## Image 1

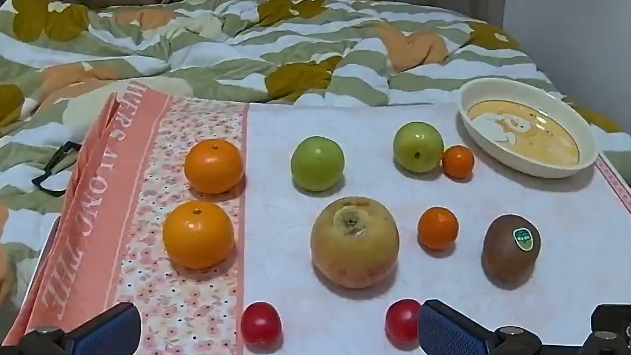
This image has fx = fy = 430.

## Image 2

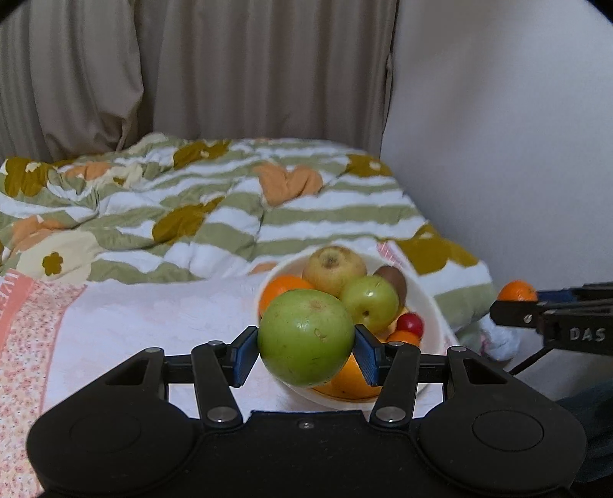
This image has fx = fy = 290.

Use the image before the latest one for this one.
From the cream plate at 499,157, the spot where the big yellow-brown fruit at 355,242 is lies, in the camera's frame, 19 centimetres to the left, 8 centimetres down and 13 centimetres back.
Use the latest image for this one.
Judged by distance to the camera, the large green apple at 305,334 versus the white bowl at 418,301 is closer.
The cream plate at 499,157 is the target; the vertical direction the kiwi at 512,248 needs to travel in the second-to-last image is up.
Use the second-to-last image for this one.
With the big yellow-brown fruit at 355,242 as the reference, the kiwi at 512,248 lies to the right in the picture.
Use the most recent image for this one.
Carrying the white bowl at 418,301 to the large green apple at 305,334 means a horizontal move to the left in the frame.
